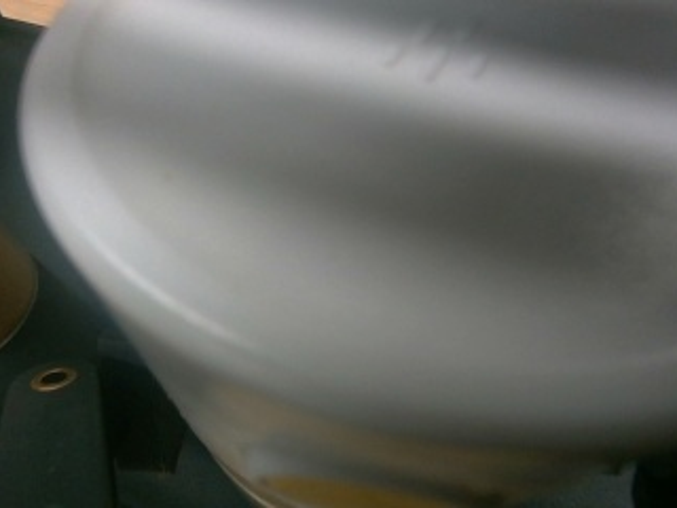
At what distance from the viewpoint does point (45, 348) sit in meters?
0.161

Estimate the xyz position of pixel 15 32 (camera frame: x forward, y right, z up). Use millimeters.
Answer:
(261, -193, 133)

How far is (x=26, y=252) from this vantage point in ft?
0.575

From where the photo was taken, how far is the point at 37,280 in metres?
0.174

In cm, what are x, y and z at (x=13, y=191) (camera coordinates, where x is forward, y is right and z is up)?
(20.0, -14.9, 2.9)

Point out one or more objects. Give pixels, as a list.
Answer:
- big grey lid [409, 212]

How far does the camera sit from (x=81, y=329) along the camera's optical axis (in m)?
0.166

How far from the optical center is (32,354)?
160 mm

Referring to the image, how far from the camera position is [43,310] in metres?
0.169

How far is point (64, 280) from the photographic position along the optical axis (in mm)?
177

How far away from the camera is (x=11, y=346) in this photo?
0.160 m
